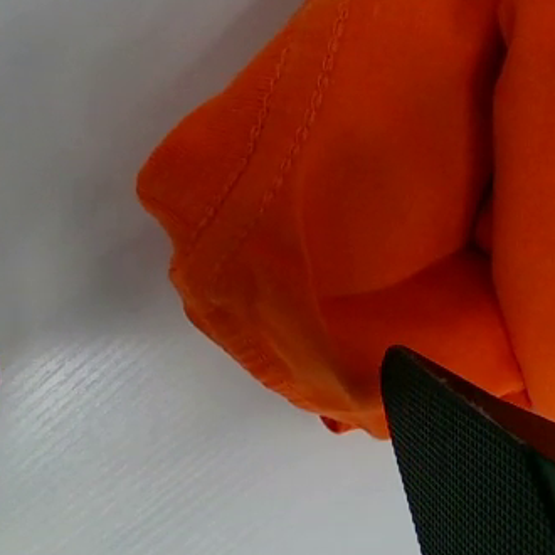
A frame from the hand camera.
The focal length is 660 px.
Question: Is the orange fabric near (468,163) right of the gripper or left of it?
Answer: right

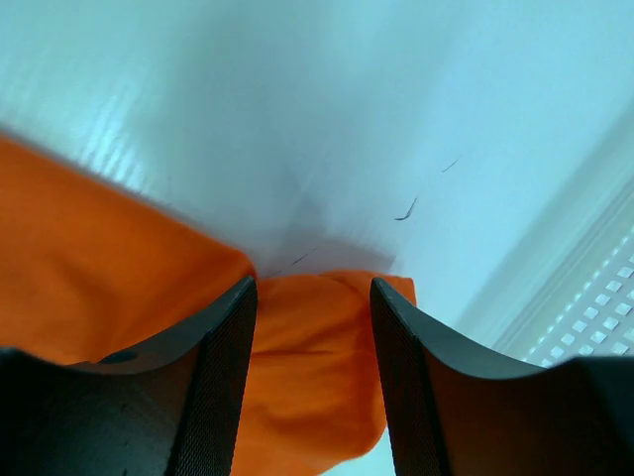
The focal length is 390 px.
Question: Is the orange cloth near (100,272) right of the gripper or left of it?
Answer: left

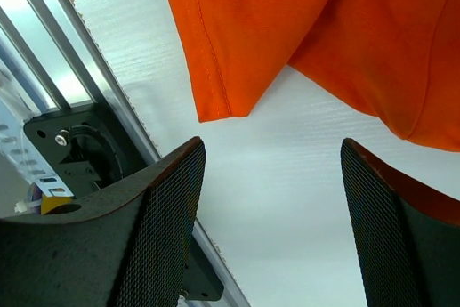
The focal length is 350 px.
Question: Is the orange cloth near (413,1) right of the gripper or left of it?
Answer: right

